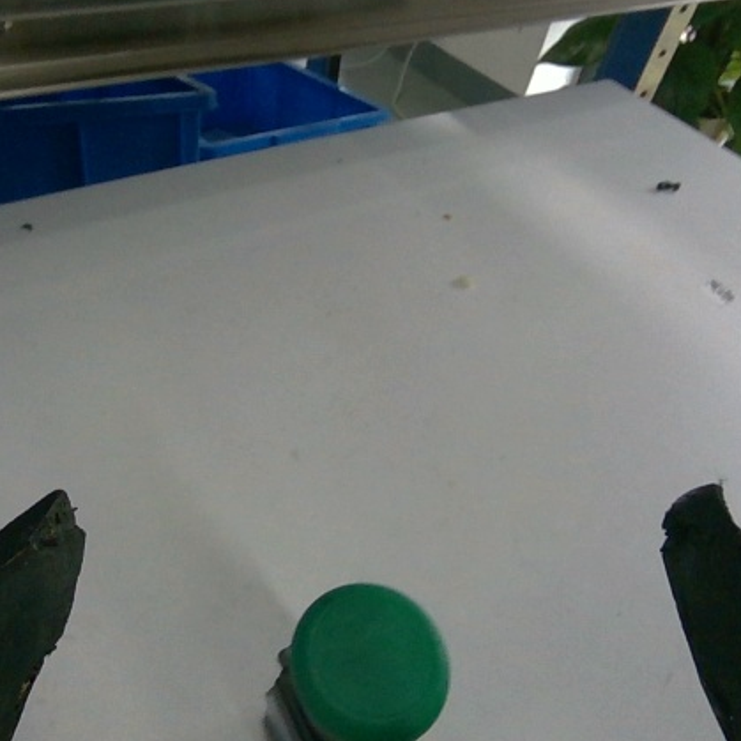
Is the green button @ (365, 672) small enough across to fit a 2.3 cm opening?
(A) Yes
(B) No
B
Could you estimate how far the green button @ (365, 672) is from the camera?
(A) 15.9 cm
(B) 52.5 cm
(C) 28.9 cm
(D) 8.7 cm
A
